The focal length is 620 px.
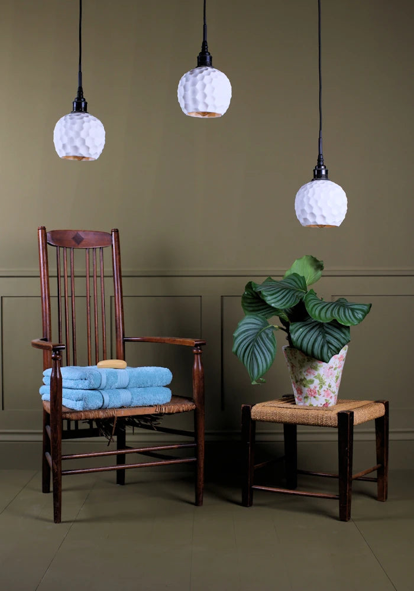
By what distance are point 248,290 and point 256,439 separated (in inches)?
35.3

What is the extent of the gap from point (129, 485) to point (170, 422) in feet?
1.22

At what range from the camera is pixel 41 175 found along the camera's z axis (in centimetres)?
289

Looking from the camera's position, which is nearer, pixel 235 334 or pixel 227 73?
pixel 235 334

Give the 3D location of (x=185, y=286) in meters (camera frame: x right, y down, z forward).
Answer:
(-0.10, -0.04, 2.88)

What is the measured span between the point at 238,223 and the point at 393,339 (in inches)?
35.3

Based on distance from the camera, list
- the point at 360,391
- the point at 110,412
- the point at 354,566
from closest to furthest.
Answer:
1. the point at 354,566
2. the point at 110,412
3. the point at 360,391

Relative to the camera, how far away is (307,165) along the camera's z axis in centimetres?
288

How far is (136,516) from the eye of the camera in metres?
2.24

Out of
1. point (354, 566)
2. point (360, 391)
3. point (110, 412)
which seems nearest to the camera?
point (354, 566)

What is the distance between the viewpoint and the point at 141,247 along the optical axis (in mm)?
2885

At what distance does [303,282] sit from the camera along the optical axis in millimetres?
2285

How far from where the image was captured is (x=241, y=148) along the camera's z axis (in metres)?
2.89

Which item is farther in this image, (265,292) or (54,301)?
(54,301)

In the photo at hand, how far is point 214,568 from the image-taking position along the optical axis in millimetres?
1782

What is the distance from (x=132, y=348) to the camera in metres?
2.89

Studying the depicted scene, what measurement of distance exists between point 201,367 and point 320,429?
84cm

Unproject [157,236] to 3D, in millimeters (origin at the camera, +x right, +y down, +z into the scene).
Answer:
(-229, -273, 2885)

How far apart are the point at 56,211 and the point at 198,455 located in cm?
132

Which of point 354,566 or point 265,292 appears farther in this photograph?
point 265,292

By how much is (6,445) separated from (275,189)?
5.65 ft

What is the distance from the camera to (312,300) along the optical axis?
2162 millimetres

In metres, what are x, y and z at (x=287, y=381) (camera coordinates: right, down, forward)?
(0.37, 0.40, 2.89)
